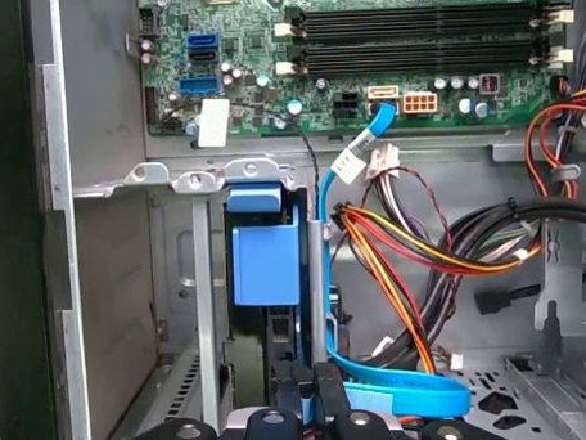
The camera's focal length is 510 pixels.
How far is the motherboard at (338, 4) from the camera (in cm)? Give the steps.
True size ≈ 24.1 cm
Endpoints: (139, 4), (567, 4)
Apparent size = 567 - 139 = 428 px
Distance = focal length * true size / apparent size = 510 * 24.1 / 428 = 28.7 cm
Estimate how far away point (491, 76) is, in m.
0.287
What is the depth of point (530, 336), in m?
0.320
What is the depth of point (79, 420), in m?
0.164
